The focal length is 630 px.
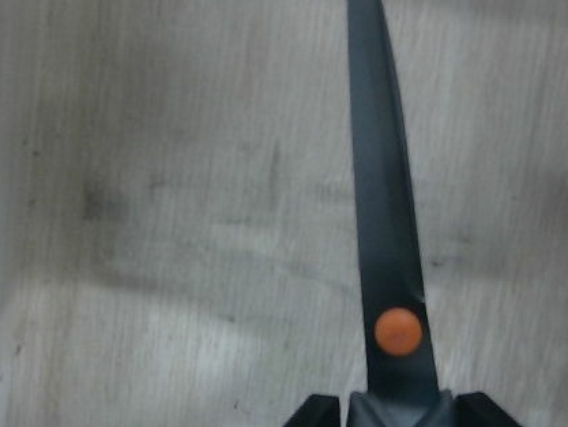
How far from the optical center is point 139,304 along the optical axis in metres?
0.19

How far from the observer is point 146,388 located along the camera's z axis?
189mm

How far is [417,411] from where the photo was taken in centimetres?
13.2

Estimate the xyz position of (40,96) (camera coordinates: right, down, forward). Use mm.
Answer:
(-66, -32, 179)

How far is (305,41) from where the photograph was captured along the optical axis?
0.569 ft

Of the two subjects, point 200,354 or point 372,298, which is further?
point 200,354

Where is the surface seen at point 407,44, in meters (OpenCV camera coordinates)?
(0.035, -0.047, 0.172)

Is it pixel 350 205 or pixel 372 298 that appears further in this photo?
pixel 350 205

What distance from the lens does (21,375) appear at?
19.0 centimetres

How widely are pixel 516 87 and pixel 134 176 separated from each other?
0.364ft

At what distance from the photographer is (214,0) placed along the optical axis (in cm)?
17.3

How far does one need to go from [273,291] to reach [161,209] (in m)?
0.04

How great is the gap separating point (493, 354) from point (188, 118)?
0.11 meters

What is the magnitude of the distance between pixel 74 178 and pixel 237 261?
1.99 inches

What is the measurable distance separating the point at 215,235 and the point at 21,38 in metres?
0.07

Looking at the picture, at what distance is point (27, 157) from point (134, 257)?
0.04 metres

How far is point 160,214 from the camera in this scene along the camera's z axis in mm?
182

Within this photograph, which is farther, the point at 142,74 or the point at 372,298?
the point at 142,74

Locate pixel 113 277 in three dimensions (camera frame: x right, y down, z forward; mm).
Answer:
(-48, 18, 185)

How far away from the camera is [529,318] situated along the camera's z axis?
0.18 metres

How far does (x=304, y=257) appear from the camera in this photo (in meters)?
0.18
